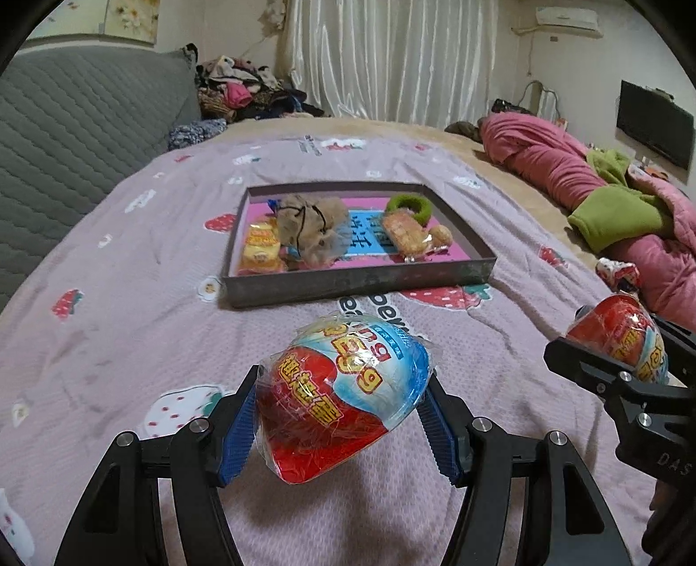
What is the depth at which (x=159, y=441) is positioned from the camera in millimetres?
61

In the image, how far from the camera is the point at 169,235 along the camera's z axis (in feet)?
1.085

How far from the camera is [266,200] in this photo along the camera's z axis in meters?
0.416

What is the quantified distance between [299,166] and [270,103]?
4.615 ft

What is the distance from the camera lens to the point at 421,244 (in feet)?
0.995

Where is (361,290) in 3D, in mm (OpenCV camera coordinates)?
(14, 7, 277)

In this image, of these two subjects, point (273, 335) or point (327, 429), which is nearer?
point (327, 429)

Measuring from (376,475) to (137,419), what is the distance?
0.174m

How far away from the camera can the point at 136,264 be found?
0.904 ft

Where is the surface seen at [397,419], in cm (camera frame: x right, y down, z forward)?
(1.8, 4.8, 8.7)

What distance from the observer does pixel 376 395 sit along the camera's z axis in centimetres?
8.3

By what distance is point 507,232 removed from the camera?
0.409 m

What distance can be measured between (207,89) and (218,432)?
197.5cm

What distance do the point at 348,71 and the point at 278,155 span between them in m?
2.064

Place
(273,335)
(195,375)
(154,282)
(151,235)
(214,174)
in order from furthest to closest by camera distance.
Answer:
(214,174) > (151,235) > (154,282) > (273,335) > (195,375)

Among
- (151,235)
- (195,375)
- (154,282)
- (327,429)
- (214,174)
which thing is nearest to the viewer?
(327,429)

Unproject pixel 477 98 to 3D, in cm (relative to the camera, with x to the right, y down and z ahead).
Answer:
(145.5, -210.7, 232.9)

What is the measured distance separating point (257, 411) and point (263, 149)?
0.736 meters

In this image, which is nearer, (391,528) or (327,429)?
(327,429)

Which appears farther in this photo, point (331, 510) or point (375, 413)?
point (331, 510)

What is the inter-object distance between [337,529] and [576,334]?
0.553ft

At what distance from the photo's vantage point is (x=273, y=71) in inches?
74.64

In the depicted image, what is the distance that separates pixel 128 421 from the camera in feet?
0.445
